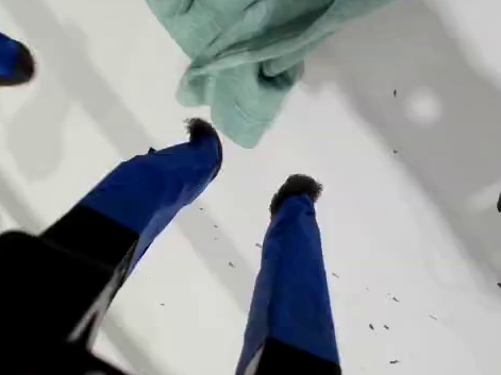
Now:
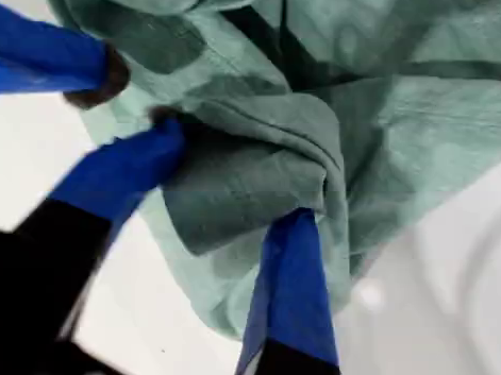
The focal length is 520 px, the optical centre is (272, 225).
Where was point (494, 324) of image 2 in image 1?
out of view
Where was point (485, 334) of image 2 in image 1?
out of view
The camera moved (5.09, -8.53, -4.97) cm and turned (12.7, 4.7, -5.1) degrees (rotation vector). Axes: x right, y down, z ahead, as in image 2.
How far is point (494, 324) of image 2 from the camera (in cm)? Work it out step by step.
In image 1: out of view, so can't triangulate
Estimated depth: about 21.3 cm
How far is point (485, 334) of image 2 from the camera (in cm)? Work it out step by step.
In image 1: out of view, so can't triangulate
Estimated depth: about 21.6 cm
